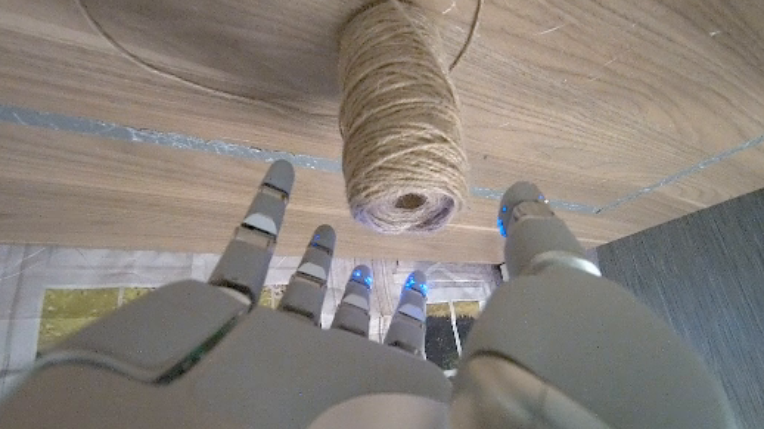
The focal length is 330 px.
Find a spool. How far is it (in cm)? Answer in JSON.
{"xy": [403, 115], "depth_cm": 15.7}
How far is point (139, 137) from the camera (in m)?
0.258
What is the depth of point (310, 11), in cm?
18.3
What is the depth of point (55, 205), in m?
0.330
